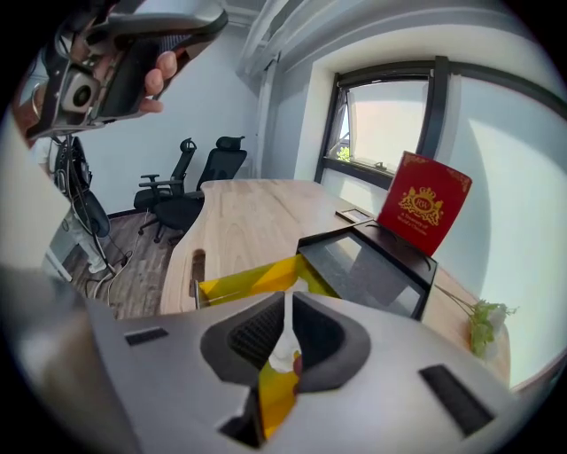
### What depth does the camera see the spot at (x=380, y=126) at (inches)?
around 31.6 inches

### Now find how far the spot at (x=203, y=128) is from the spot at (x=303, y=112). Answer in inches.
around 52.1 inches

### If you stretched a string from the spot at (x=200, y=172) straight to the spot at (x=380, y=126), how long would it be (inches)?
around 83.9 inches

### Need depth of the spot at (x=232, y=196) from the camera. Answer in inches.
around 21.4 inches

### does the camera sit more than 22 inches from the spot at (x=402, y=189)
no

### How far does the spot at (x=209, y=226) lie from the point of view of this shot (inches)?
around 13.3 inches

